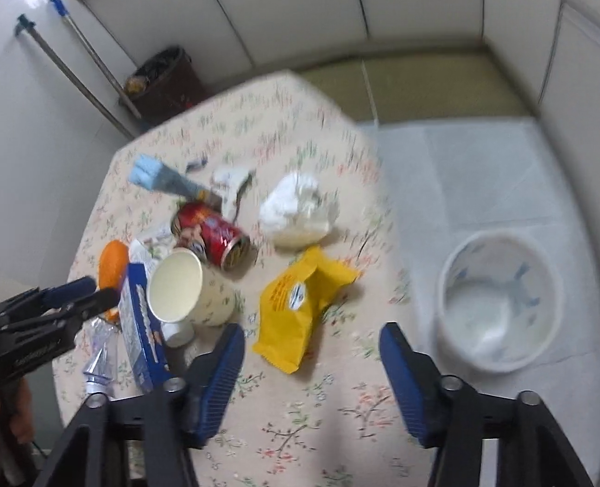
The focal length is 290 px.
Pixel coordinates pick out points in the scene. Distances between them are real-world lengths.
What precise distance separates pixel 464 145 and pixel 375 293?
53.4 cm

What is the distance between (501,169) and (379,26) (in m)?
0.58

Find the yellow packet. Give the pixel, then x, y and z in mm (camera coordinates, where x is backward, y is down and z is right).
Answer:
(301, 305), at (-236, 52, 1)

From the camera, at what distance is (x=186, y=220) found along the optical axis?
0.30m

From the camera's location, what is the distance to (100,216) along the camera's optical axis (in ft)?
1.59

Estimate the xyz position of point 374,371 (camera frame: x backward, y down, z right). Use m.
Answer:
(-0.232, 0.114, 0.066)

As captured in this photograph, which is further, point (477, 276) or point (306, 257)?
point (477, 276)

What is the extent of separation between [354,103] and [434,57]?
37.6cm

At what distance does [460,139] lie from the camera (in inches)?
23.00

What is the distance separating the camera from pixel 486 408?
62 mm

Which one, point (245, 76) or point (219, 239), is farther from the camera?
point (245, 76)

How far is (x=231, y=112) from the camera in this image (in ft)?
1.53

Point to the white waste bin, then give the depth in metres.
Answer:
(498, 300), 0.415 metres

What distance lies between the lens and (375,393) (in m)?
0.22

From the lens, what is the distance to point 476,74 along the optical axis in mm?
655

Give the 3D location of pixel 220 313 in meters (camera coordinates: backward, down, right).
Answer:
(-0.279, 0.071, -0.082)

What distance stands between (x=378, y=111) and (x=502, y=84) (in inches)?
17.04

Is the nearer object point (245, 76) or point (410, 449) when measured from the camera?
point (410, 449)

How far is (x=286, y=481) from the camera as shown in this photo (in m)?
0.21
